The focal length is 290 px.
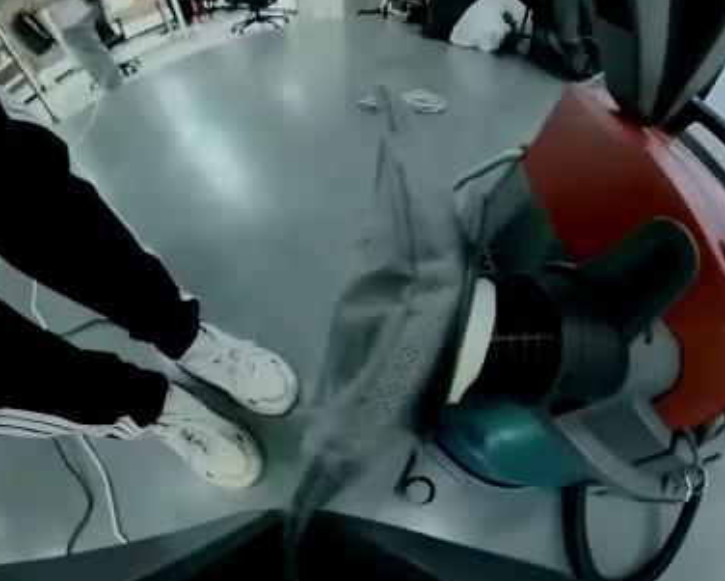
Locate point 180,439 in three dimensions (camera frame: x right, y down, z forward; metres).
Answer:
(-0.236, 0.189, 0.297)

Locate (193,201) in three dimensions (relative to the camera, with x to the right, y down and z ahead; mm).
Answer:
(-417, -249, 680)

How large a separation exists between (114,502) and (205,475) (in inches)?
7.65

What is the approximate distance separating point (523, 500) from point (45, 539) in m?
0.878

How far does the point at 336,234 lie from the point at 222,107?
2.482 feet

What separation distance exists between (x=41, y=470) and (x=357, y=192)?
36.58 inches

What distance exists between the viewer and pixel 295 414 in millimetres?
397

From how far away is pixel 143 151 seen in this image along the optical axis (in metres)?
0.800

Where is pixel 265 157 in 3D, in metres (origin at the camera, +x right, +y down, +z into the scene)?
(-0.256, -0.387, 0.794)

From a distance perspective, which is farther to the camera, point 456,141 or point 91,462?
point 456,141

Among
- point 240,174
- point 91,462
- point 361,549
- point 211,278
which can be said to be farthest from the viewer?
point 240,174

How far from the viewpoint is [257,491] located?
13.11 inches

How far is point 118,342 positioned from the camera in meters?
0.408

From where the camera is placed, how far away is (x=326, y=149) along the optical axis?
32.74 inches

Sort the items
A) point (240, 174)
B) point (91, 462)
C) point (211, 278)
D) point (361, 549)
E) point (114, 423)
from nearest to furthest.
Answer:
point (361, 549), point (114, 423), point (91, 462), point (211, 278), point (240, 174)

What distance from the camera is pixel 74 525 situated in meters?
0.229

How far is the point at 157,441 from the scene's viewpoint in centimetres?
33.8

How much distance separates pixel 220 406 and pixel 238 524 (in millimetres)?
377

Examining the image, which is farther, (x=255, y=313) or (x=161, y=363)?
(x=255, y=313)

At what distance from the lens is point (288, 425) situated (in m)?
0.387

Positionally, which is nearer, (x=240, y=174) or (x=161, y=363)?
(x=161, y=363)

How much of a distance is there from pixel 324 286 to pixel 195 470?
1.320 feet

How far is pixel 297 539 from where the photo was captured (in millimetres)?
75
